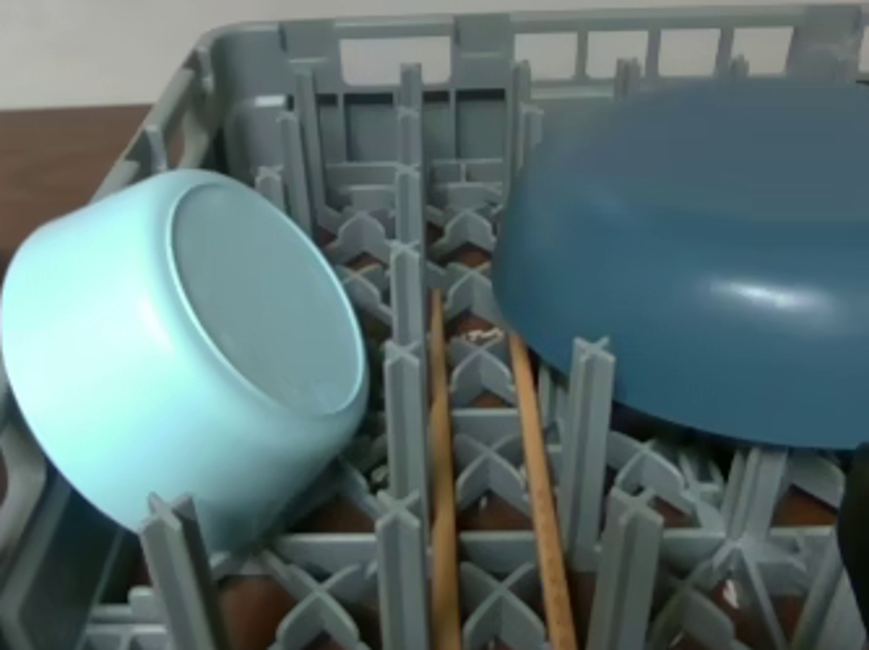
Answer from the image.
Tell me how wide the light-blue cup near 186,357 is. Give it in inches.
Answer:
4.1 in.
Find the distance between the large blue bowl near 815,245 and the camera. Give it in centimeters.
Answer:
23.6 cm.
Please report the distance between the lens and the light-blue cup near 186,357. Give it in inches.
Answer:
8.5 in.
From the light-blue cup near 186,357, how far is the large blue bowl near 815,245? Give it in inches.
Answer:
6.9 in.
